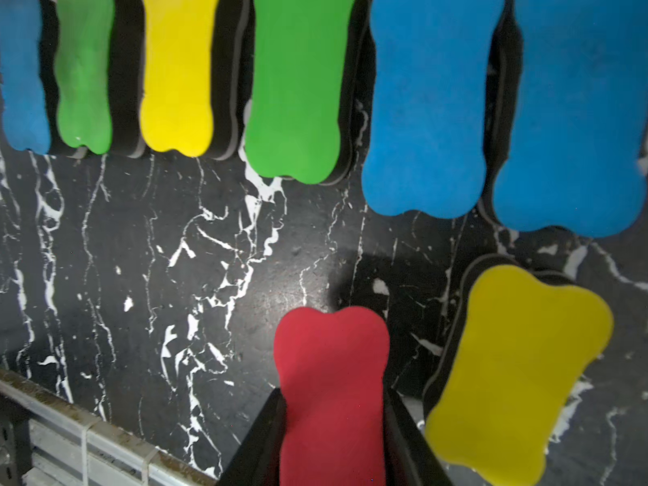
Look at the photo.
Prompt: Estimate the distance between the camera and the loose yellow eraser near <514, 371>.
A. 85 millimeters
B. 19 millimeters
C. 32 millimeters
D. 52 millimeters
Response: A

Prompt: how far between the red eraser near <330, 357> and the loose yellow eraser near <514, 371>
A. 20 millimeters
B. 104 millimeters
C. 35 millimeters
D. 60 millimeters
Response: D

Prompt: Need the camera-distance difference: the surface at <247, 153> minus the surface at <530, 326>.
A. 6 millimeters
B. 12 millimeters
C. 26 millimeters
D. 3 millimeters
Response: C

Prompt: The red eraser near <330, 357> is how far from the camera?
A. 84 millimeters
B. 157 millimeters
Response: A

Prompt: Along the viewing direction, how far away is the surface at <314, 65>?
A. 50 millimeters
B. 95 millimeters
Response: B

